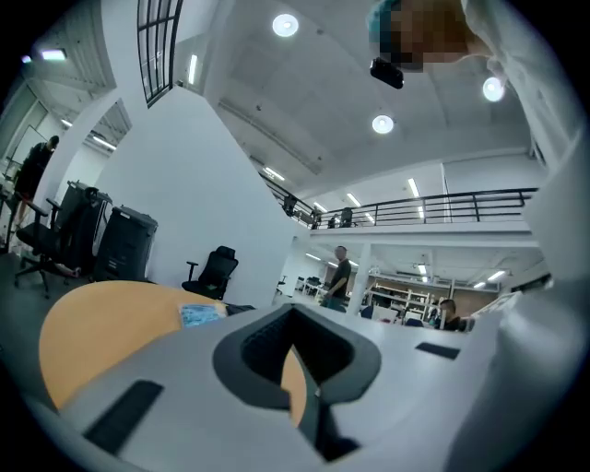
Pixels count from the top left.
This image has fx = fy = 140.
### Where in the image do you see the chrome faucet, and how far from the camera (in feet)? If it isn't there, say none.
none

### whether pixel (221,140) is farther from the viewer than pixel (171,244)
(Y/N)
Y

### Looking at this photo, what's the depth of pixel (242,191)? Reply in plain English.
Looks like 7.7 feet.

